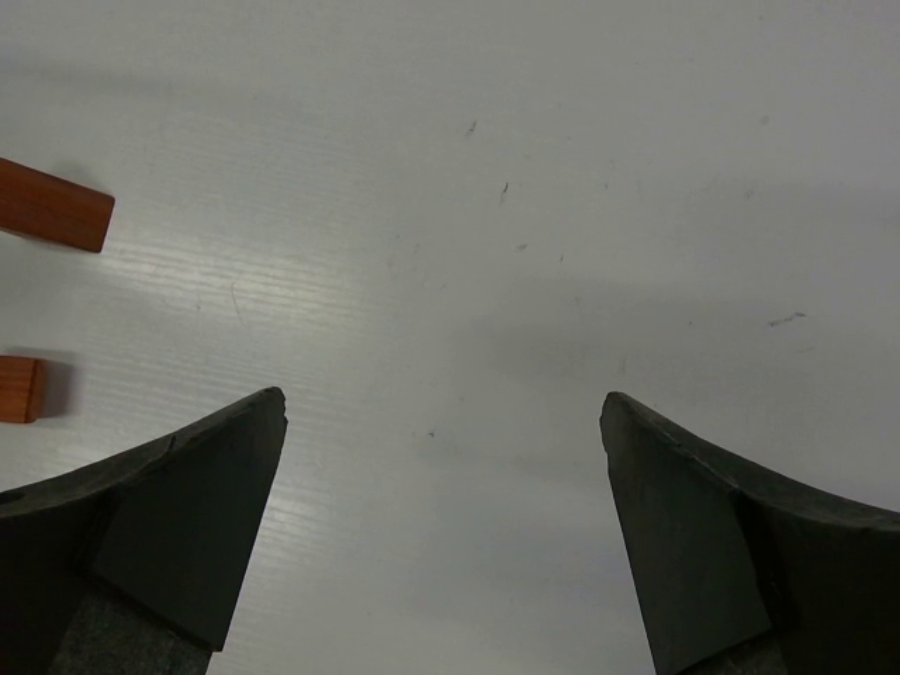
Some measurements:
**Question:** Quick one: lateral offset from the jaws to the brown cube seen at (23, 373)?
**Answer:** Left: 19.3 centimetres.

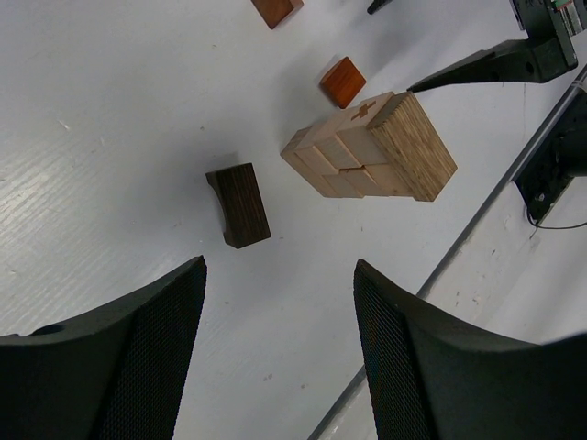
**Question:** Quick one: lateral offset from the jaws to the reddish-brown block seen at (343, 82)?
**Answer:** Right: 4.8 centimetres.

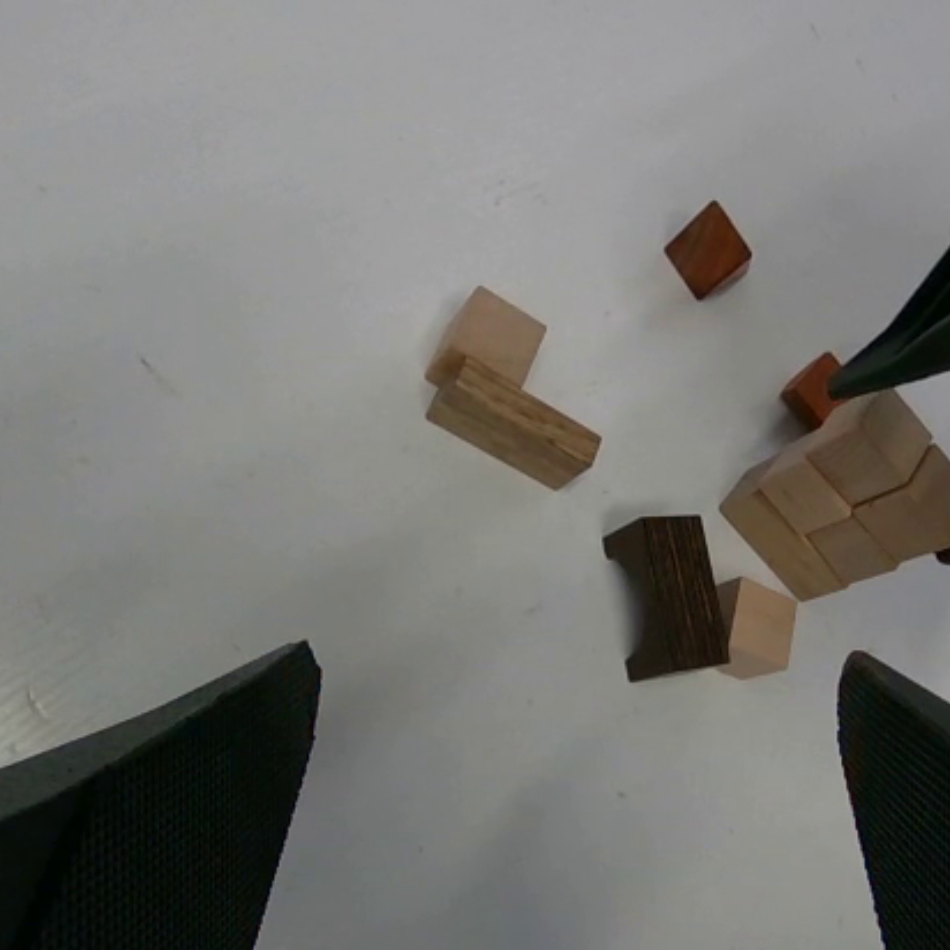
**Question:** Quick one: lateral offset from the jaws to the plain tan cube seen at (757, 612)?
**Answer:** Right: 6.4 centimetres.

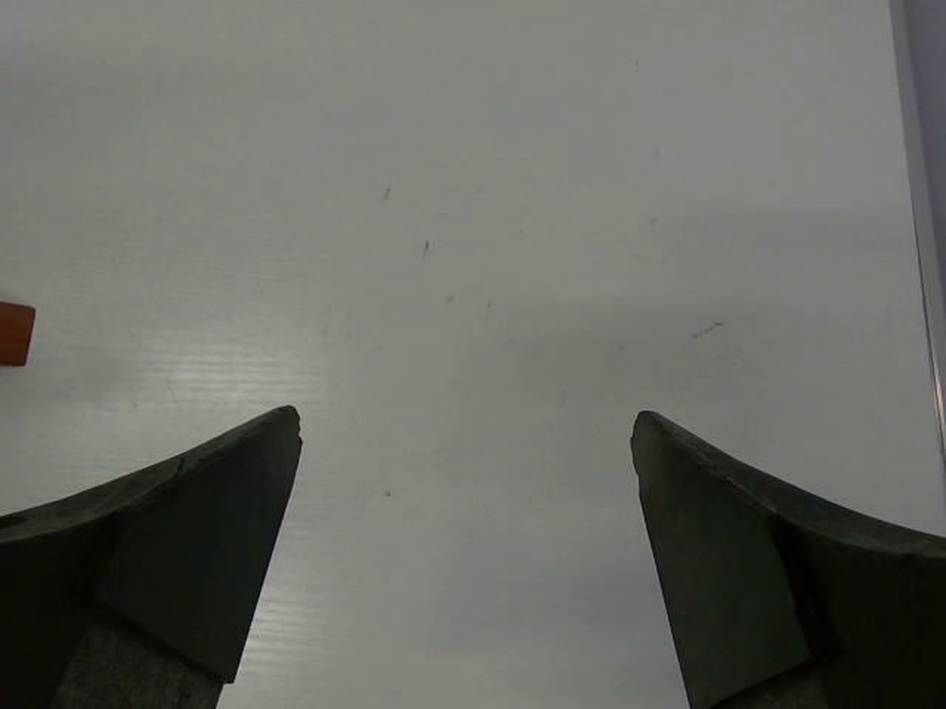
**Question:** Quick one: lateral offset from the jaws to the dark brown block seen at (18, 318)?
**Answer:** Left: 22.0 centimetres.

